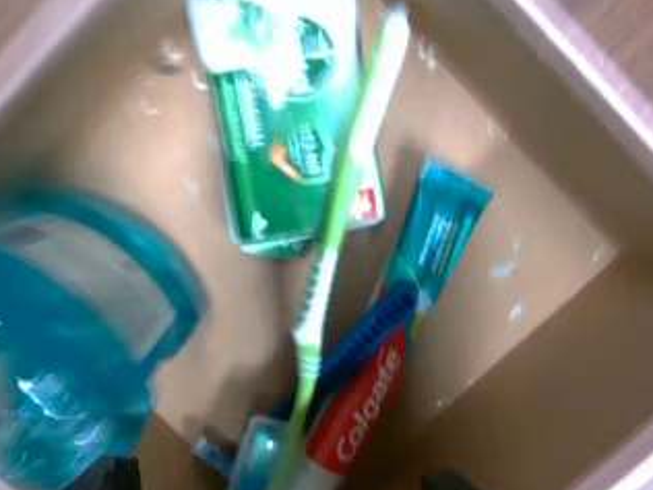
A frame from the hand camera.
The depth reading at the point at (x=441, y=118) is 26.2 centimeters.
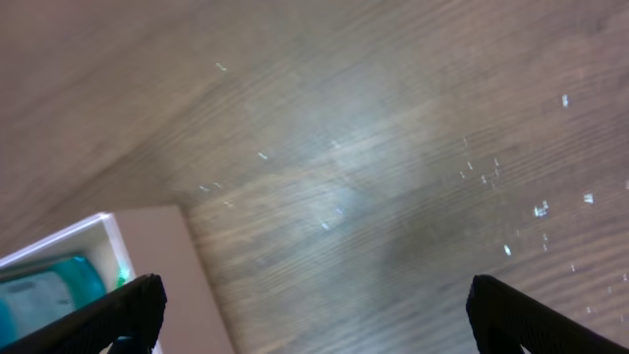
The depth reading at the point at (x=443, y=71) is 30.9 centimeters.
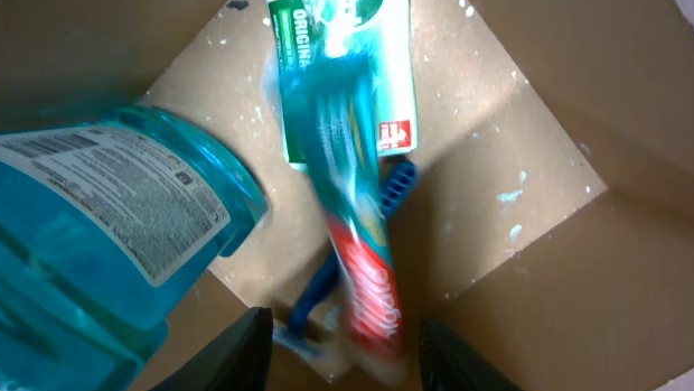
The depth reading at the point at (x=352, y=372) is 20.6 centimeters.
